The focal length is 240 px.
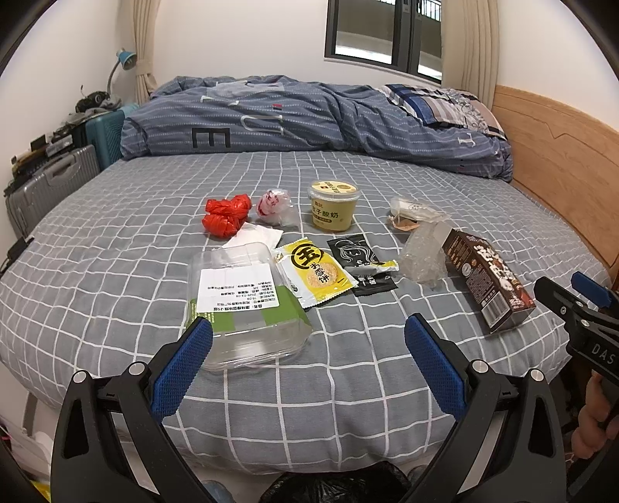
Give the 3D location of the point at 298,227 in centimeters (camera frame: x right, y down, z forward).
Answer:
(-1.4, -4.4, 38.1)

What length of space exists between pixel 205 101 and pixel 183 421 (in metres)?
0.954

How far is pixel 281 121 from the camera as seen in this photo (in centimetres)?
75.2

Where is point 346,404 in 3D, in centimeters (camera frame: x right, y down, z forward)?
(3.4, 12.8, 17.3)

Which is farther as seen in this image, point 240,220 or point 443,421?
point 240,220

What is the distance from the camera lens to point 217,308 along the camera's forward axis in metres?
0.184

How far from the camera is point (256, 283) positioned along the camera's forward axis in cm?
21.5

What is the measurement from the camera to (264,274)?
0.226 metres

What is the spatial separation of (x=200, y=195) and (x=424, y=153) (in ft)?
2.753

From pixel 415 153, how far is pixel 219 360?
95.8 centimetres

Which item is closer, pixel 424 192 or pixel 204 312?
pixel 204 312

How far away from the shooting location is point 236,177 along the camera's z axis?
1.908ft

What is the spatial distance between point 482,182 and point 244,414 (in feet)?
3.894

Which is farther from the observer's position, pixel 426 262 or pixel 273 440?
pixel 426 262

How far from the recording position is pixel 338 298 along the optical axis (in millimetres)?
265

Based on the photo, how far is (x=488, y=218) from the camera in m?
0.499

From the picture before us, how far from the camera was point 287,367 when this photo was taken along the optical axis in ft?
0.640

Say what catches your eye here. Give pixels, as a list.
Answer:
- clear plastic clamshell box (247, 306)
